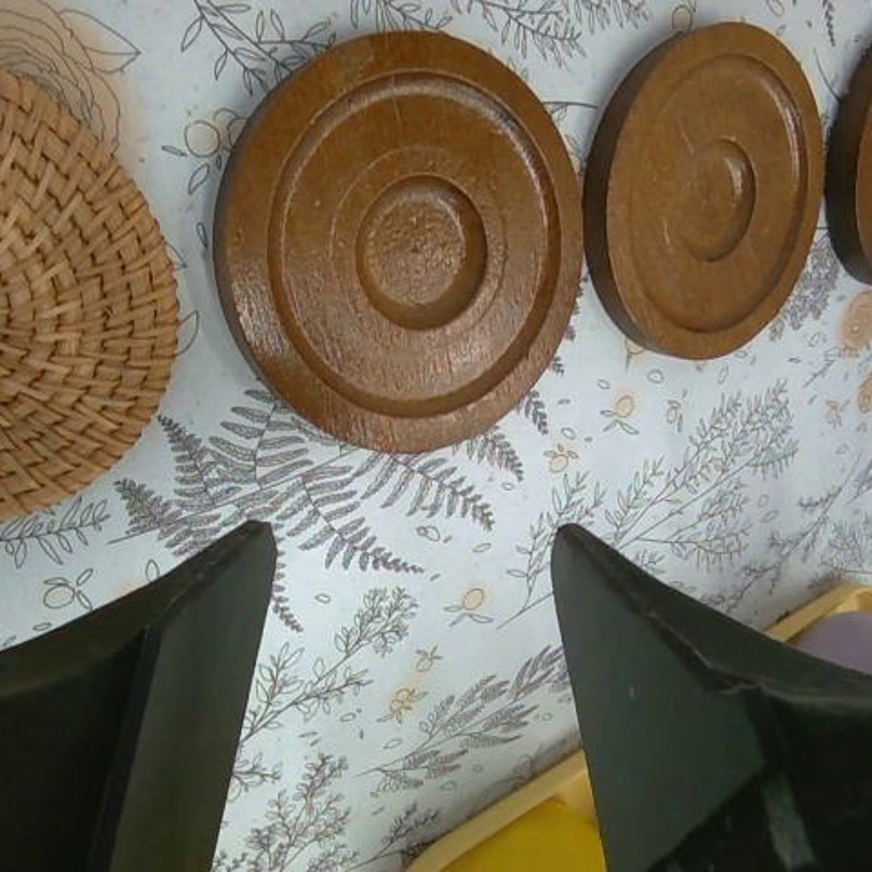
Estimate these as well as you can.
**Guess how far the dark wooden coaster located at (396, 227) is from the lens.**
Around 18.9 centimeters

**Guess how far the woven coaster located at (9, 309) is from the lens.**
Around 14.8 centimeters

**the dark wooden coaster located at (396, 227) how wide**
Around 10.7 centimeters

